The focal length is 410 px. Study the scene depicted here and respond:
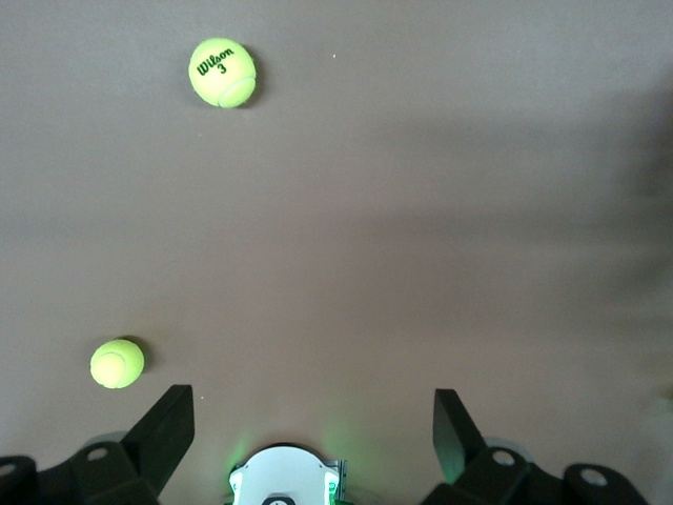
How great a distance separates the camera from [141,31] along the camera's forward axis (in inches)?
17.43

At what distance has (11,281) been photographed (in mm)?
548

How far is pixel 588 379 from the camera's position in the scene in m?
0.656

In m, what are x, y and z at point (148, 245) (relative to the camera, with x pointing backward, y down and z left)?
(-0.537, -0.015, 0.253)

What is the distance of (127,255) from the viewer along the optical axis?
0.541 m

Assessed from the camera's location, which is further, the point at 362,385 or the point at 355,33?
the point at 362,385

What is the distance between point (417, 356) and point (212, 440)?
0.367 m

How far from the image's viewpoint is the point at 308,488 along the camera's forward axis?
65.3cm

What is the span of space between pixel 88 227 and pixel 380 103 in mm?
402

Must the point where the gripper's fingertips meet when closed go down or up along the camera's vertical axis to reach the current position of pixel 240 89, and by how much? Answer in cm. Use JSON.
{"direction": "up", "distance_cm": 23.7}

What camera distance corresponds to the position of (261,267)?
21.91 inches

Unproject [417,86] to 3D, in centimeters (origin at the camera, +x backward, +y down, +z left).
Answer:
(-47.8, -20.0, -9.2)

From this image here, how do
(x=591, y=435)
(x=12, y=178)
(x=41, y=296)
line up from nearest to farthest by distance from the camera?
(x=12, y=178)
(x=41, y=296)
(x=591, y=435)

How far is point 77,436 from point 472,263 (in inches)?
26.74

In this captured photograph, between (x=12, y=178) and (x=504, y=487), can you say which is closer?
(x=504, y=487)

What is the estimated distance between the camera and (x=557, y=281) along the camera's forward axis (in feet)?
1.921

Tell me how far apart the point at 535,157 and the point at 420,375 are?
357 millimetres

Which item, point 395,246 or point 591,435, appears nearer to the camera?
point 395,246

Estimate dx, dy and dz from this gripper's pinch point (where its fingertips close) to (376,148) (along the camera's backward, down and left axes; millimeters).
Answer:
(-339, -196, -56)

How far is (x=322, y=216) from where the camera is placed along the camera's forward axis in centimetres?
53.3

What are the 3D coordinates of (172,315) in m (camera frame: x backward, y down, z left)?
(-0.578, 0.083, 0.237)

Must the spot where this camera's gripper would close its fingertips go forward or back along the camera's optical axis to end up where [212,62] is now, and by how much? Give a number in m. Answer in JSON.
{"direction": "forward", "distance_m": 0.240}

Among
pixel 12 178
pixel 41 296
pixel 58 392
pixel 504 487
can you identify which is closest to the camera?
pixel 504 487

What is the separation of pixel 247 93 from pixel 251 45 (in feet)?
0.211

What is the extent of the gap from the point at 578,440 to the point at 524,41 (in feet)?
2.142

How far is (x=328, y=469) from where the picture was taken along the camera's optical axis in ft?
2.285

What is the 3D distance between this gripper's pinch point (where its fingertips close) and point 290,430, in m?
0.559
